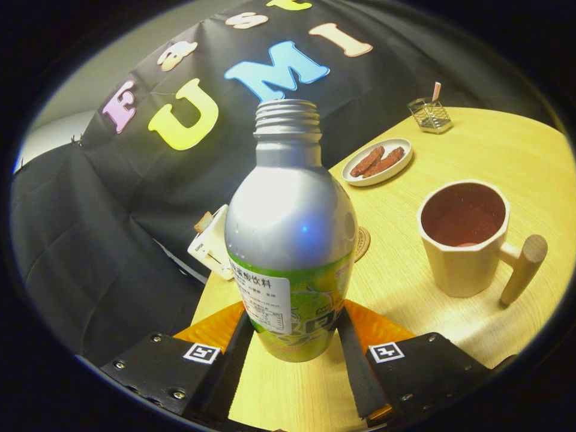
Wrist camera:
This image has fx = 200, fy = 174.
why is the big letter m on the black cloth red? it isn't red, the big m is blue.
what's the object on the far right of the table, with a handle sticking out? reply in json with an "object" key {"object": "mug"}
How far is the spot at pixel x=398, y=202 from the cup at x=465, y=240 in cm? Roughly is fine. Around 18cm.
Tell me the distance between the uncapped bottle at x=291, y=228 and the spot at pixel x=236, y=341. (Unit: cm) Roughly is fine. About 8cm, straight-line.
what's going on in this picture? a gripper is holding up a silver and green bottle over a light wooden table with a mug and a plate of food on it, in front of a black cloth with colorful letters.
Which of these two is further from the camera: the cup at x=465, y=240, the uncapped bottle at x=291, y=228? I'd go with the cup.
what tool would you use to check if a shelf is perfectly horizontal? a spirit level
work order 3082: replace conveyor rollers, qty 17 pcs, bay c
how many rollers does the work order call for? 17 pcs
